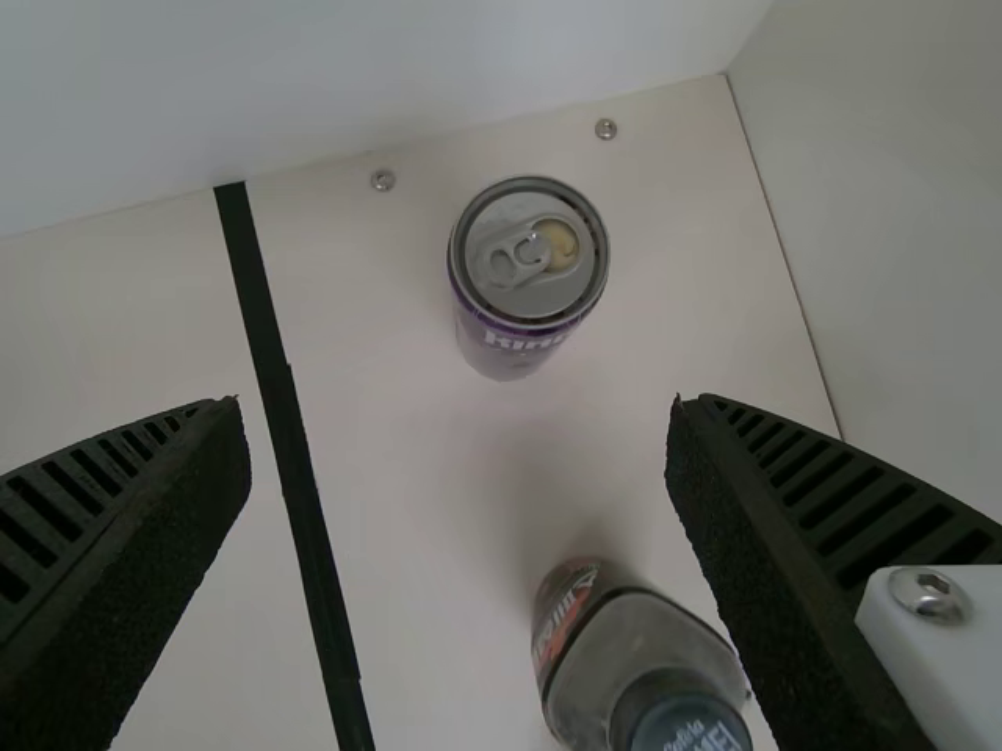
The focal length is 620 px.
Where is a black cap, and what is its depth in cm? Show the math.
Pixel: (669, 711)
Edge pixels: (614, 710), (736, 710)
Size in pixels = 736 - 614 = 122 px
True size: about 3.6 cm
Distance = focal length * true size / size in pixels = 620 * 3.6 / 122 = 18.3 cm
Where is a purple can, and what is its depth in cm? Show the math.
Pixel: (529, 241)
Edge pixels: (450, 278), (606, 278)
Size in pixels = 606 - 450 = 156 px
True size: about 5.3 cm
Distance = focal length * true size / size in pixels = 620 * 5.3 / 156 = 21.1 cm
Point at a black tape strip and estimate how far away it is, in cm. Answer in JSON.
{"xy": [324, 601], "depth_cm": 33.6}
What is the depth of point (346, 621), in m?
0.34
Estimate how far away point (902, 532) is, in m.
0.07
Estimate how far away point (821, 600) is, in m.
0.07
